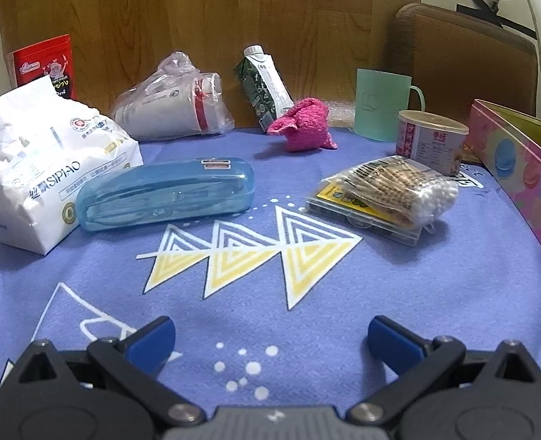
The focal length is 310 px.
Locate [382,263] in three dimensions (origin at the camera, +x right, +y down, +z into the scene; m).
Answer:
(0.071, 0.027, 0.186)

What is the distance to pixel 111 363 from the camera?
74mm

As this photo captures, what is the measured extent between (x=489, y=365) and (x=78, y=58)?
62.5 cm

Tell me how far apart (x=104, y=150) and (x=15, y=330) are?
175mm

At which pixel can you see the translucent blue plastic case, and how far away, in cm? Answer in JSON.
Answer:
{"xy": [166, 193], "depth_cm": 22.0}

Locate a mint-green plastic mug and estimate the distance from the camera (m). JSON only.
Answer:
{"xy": [382, 104], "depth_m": 0.389}

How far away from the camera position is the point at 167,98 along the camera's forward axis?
38.4 centimetres

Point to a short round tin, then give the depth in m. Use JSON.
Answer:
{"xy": [432, 141], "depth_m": 0.289}

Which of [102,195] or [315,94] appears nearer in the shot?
[102,195]

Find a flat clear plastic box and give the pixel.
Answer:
(368, 218)

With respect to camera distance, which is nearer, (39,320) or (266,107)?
(39,320)

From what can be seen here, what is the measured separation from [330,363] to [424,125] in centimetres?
26.5

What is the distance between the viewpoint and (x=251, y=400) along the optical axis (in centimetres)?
11.4

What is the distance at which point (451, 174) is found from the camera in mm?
303

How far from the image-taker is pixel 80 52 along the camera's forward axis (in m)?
0.408

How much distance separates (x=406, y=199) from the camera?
19.0 cm

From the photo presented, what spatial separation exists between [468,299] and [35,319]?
0.873 ft

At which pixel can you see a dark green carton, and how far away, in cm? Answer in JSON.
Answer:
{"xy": [264, 83], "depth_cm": 40.7}

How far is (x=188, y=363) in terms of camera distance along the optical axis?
0.129 metres

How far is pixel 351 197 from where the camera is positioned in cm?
23.4

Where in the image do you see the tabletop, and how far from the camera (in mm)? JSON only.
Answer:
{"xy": [310, 295], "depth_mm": 165}

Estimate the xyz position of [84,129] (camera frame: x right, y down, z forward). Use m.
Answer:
(-0.171, -0.087, 0.241)

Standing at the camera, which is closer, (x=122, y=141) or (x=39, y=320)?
(x=39, y=320)
